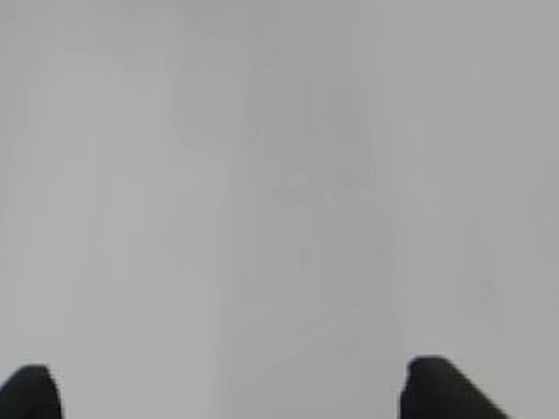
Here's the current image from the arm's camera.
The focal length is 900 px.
Input: Who is nearer to the camera, point (371, 323) or point (135, 24)?
Output: Point (371, 323).
Input: distance camera point (331, 26)
Output: 0.379m.
Input: i need the depth for point (386, 144)
Output: 0.345m.
Input: How far from the camera would you say point (528, 50) is?
Output: 0.375m.
Input: Check: point (50, 179) nearer than 0.56m to camera?
Output: Yes.
Input: Point (486, 93) is how far from the camera?
Output: 0.361m.
